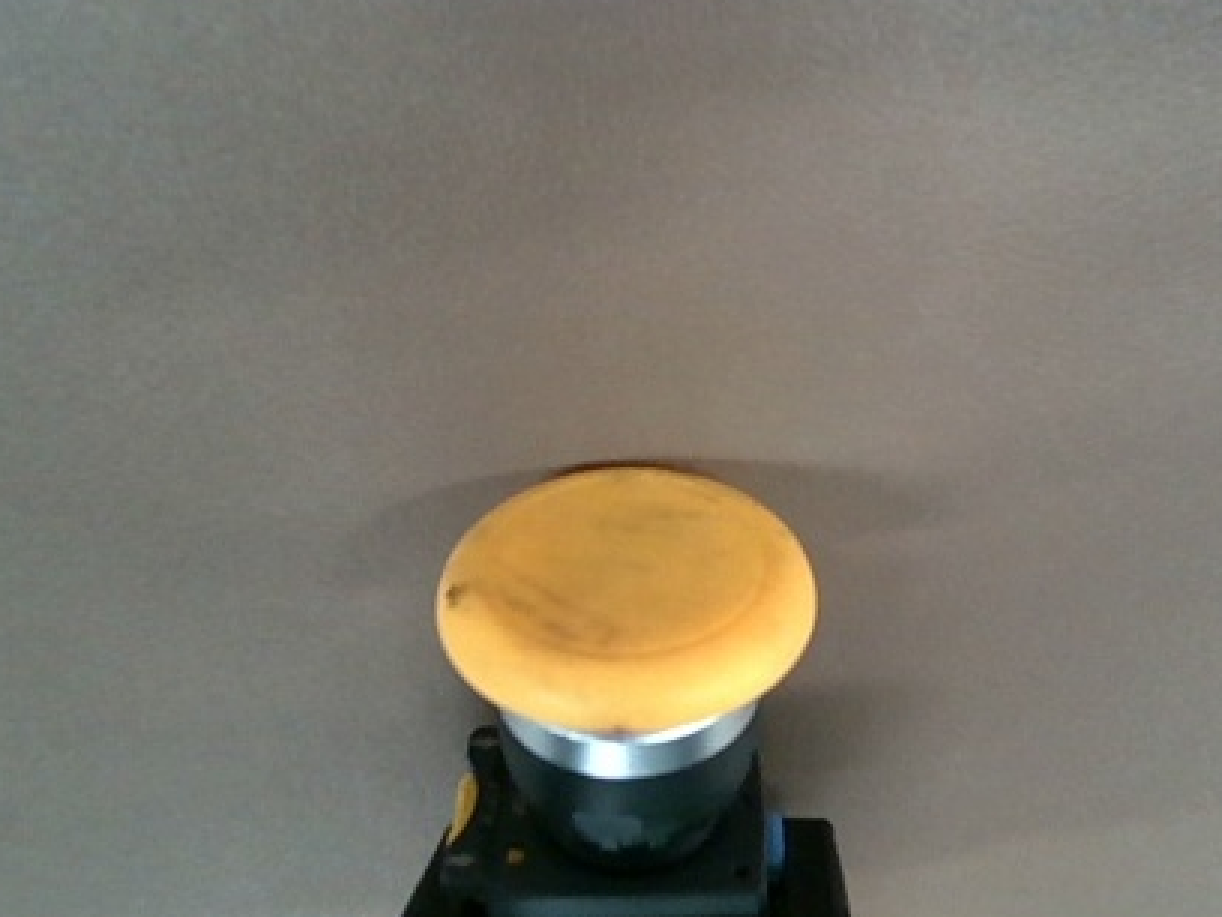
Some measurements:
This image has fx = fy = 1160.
Is the yellow button more than 0.02 meters wide, edge to edge?
A: No
B: Yes
Answer: B
what is distance of the yellow button to the camera
A: 0.740 meters
B: 0.215 meters
C: 0.116 meters
D: 0.399 meters
Answer: C
